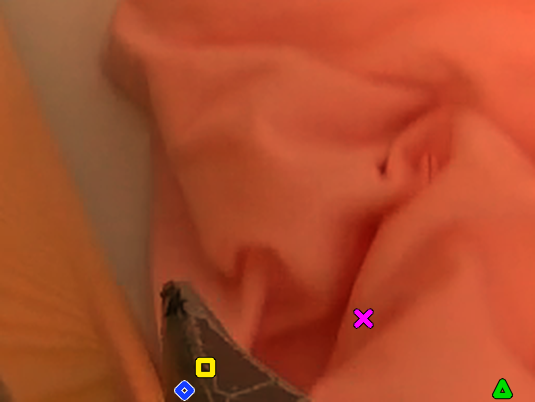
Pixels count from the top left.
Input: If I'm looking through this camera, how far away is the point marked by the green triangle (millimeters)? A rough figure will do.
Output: 234 mm
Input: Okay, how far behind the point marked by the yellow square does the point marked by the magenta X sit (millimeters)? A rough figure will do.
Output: 143 mm
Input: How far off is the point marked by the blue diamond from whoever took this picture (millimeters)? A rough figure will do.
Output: 93 mm
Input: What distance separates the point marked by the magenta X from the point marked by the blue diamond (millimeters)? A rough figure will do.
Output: 155 mm
